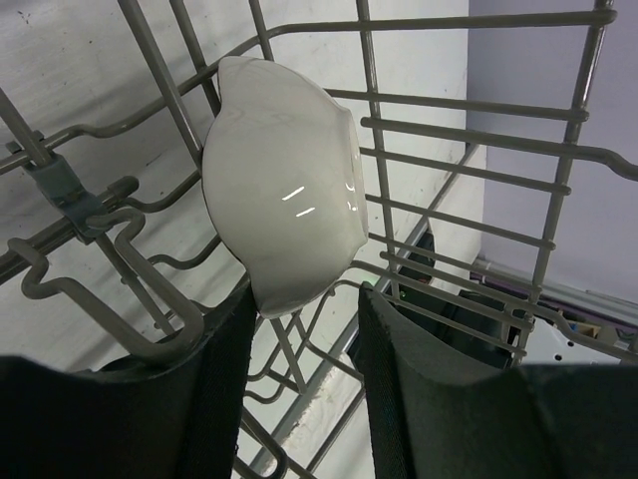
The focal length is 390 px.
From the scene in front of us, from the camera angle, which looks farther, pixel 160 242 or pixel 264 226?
pixel 160 242

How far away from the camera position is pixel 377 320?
0.11m

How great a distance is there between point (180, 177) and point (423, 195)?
340 millimetres

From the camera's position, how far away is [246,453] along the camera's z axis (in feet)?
1.07

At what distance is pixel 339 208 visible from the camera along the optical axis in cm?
12.6

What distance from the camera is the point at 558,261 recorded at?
678 millimetres

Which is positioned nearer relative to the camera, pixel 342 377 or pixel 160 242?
pixel 160 242

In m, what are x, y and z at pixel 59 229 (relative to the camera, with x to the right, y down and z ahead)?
(-0.085, -0.004, 0.123)

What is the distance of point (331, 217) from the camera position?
0.12 m

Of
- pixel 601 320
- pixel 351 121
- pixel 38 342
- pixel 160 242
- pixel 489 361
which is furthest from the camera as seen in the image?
pixel 601 320

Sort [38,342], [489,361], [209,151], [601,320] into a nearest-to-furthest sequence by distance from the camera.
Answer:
[209,151], [38,342], [489,361], [601,320]

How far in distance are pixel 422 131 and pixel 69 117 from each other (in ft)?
0.47

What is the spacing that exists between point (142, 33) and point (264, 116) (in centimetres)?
4.1

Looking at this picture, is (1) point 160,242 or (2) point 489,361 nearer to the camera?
(1) point 160,242

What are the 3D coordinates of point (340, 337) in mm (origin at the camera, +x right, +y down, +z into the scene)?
(16, 100, 411)

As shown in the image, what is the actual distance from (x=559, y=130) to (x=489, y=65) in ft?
0.42

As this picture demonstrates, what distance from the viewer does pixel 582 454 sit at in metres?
0.03

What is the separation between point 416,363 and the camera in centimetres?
7.0

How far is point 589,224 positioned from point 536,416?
0.68m

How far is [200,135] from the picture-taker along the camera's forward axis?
20.2cm

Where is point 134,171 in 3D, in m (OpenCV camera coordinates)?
(-0.089, -0.033, 0.179)

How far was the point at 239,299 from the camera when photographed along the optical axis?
4.70 inches

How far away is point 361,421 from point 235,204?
1.582ft
